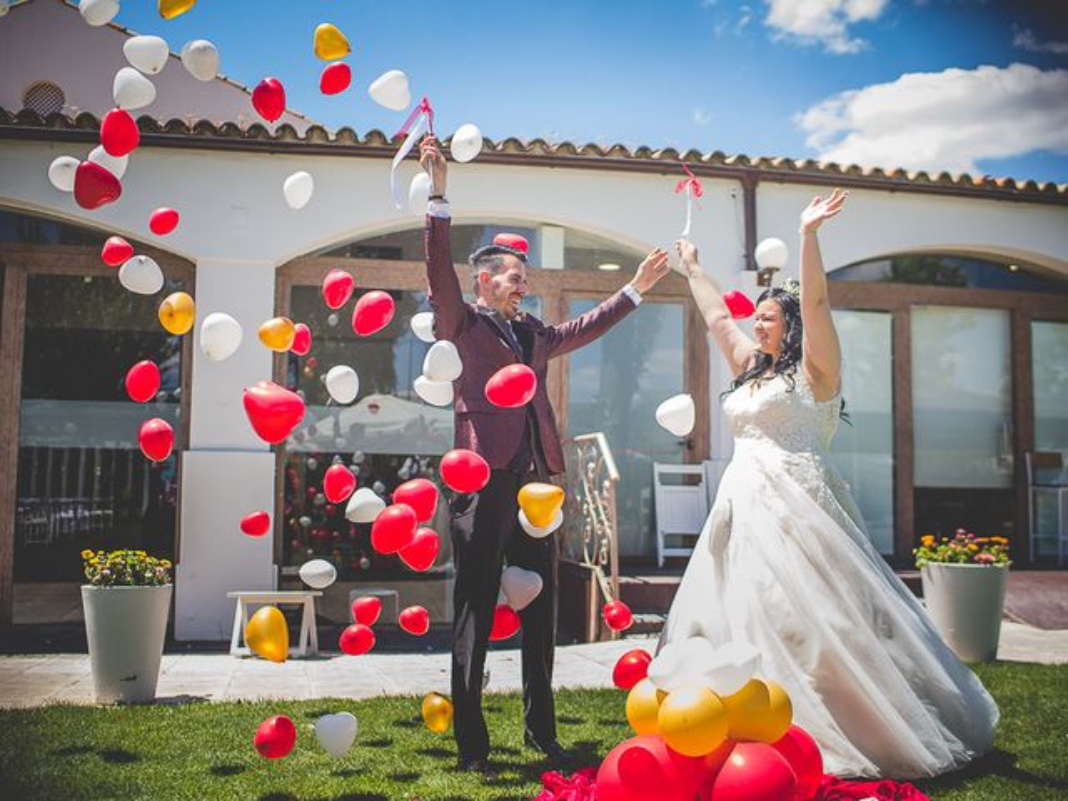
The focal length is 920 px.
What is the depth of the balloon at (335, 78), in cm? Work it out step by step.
Edges: (335, 61), (335, 95)
Actual span ≈ 12.8 cm
Apparent span = 95 - 61 = 34 px
Distance from the camera = focal length × actual span / apparent span = 920 × 12.8 / 34 = 346.4 cm
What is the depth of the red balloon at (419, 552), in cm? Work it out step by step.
Edges: (437, 533), (408, 568)
Actual span ≈ 16.7 cm
Apparent span = √((437 - 408)² + (568 - 533)²) = 45 px
Distance from the camera = focal length × actual span / apparent span = 920 × 16.7 / 45 = 341.4 cm
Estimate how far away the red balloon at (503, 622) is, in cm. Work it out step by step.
Edges: (502, 603), (502, 641)
Actual span ≈ 15.1 cm
Apparent span = 641 - 603 = 38 px
Distance from the camera = focal length × actual span / apparent span = 920 × 15.1 / 38 = 365.6 cm
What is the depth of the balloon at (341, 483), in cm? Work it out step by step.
Edges: (339, 463), (339, 503)
Actual span ≈ 16.6 cm
Apparent span = 503 - 463 = 40 px
Distance from the camera = focal length × actual span / apparent span = 920 × 16.6 / 40 = 381.8 cm
